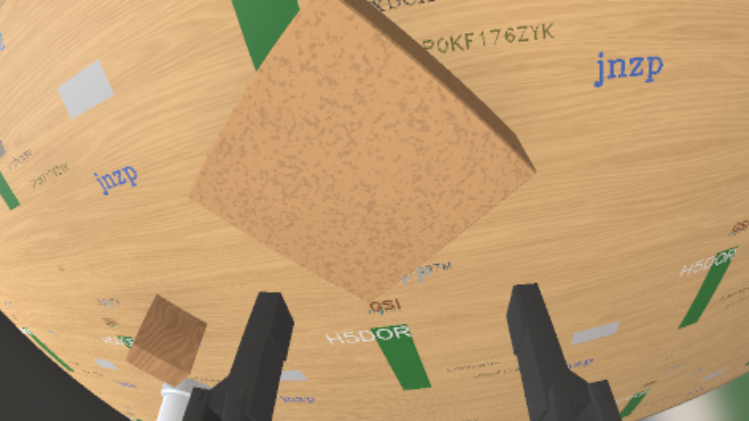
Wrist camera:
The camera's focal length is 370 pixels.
Query: How much more forward travel do the fingers need to be level with pixel (135, 45)? No need to be exact.
Result: 0.06 metres forward.
Query: What's the approach distance from the fingertips to pixel (703, 181)? No need to be exact.
Result: Around 0.06 metres forward.
Query: Looking at the gripper, is the box at (357, 150) off to its left or its right?
Result: It's left for the box at (357, 150).
Query: What lateral correction lines the TCP up with the block at (167, 342)? No need to be exact.
Result: From here, 0.18 metres to the left.
